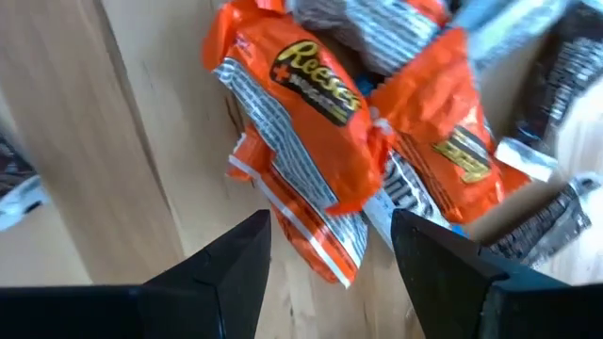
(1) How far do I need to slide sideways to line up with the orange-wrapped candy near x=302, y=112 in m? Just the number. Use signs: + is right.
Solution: -0.012
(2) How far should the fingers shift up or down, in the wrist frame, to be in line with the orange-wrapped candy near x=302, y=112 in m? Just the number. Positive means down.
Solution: -0.038
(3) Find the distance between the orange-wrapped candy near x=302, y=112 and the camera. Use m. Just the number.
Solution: 0.098
